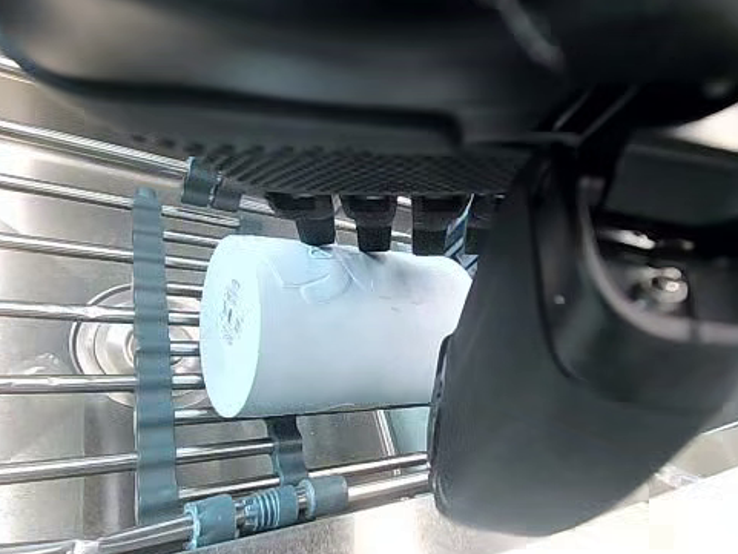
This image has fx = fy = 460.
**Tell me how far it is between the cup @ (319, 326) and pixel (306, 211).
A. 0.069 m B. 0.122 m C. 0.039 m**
C

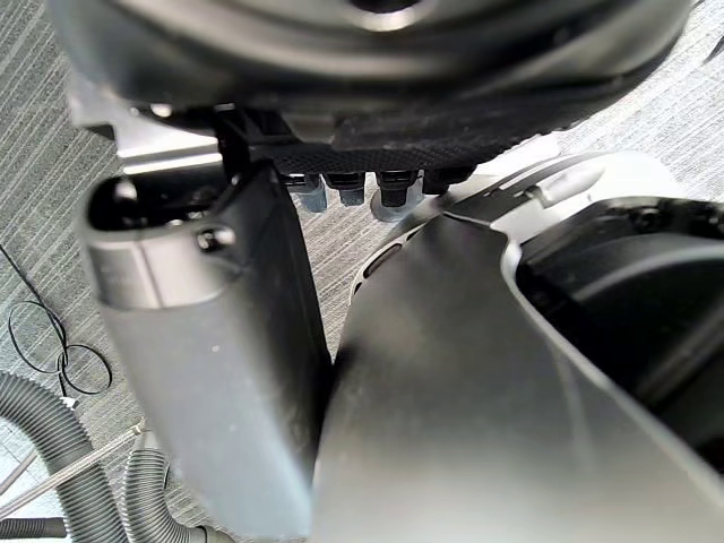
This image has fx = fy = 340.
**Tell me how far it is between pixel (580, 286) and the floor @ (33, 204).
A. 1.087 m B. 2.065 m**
A

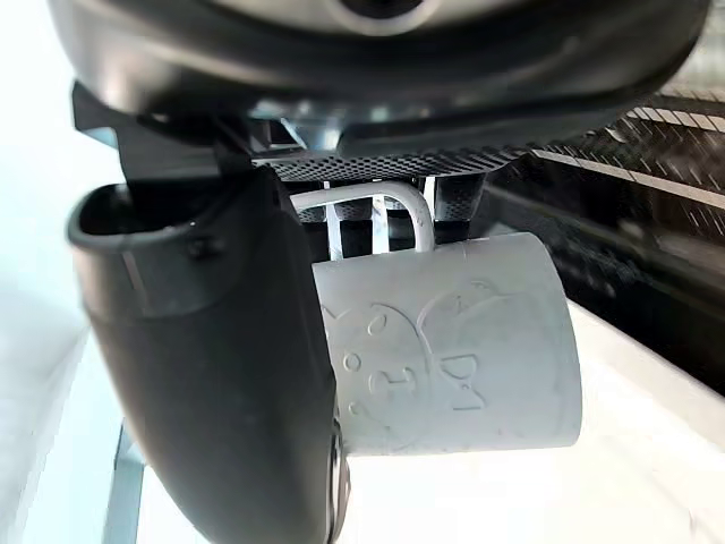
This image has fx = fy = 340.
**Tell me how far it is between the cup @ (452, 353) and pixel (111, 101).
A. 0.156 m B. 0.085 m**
B

